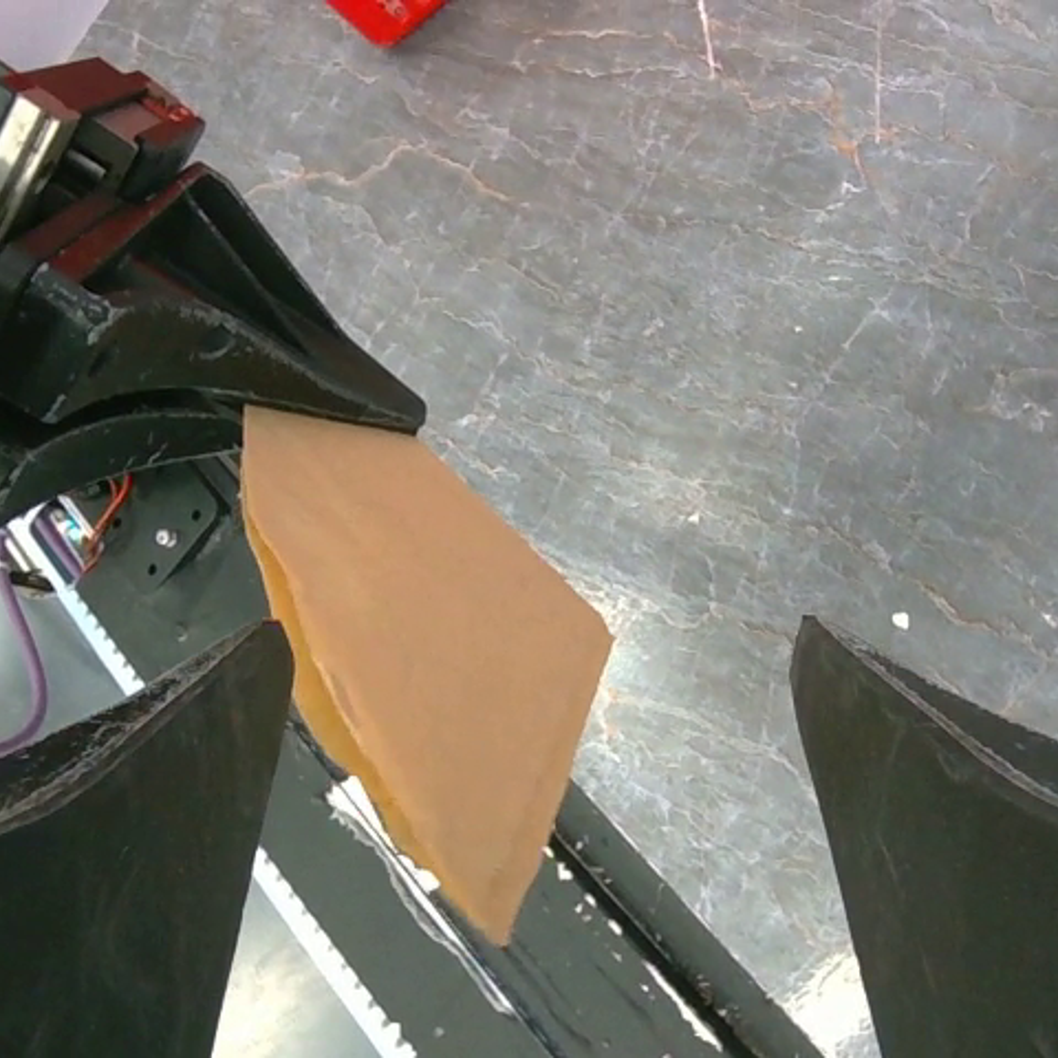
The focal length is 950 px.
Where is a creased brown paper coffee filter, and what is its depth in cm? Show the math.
Location: (448, 638)
Edges: (243, 464), (561, 797)
Size in the image = √((561 − 243)² + (797 − 464)²) = 460 px
True size ≈ 9.1 cm
Depth = focal length × true size / size in the image = 950 × 9.1 / 460 = 18.8 cm
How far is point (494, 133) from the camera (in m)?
0.50
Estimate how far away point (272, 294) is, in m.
0.23
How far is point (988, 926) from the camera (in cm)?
8.4
